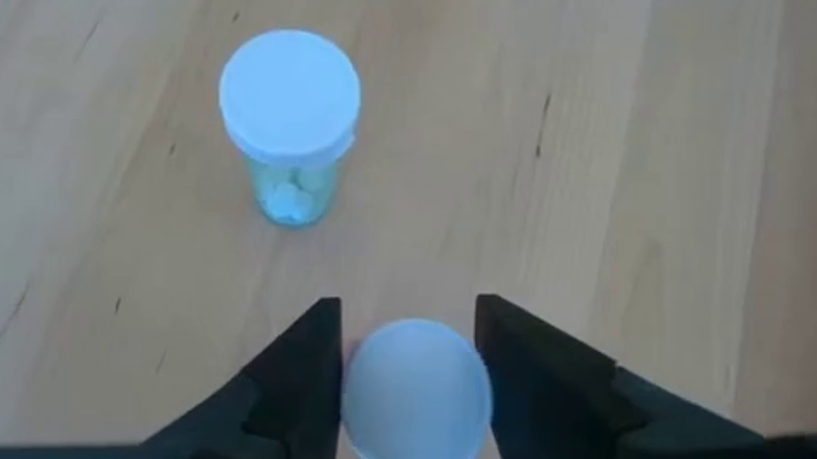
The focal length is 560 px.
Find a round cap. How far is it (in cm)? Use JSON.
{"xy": [287, 90], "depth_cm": 10.4}
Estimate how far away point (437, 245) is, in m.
0.162
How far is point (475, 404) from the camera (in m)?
0.090
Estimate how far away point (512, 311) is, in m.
0.096
